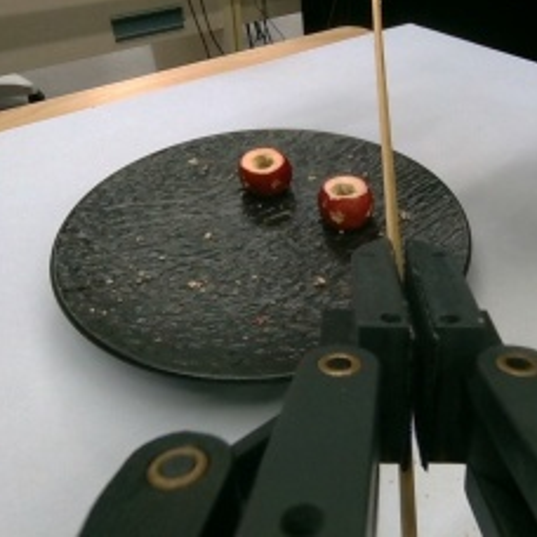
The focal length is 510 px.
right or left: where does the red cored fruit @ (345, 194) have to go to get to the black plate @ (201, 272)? left
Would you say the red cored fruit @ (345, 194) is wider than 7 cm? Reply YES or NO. NO
